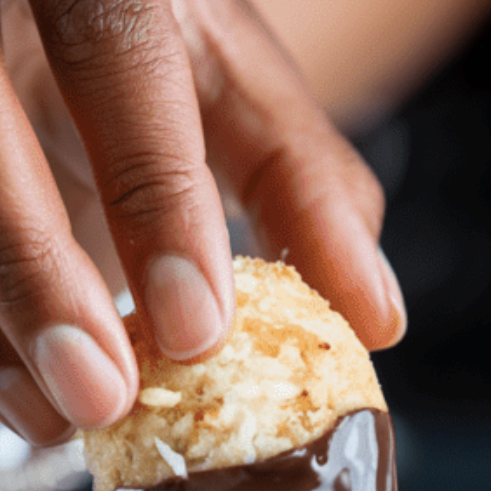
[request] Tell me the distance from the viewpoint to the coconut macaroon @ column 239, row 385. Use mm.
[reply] About 394 millimetres.
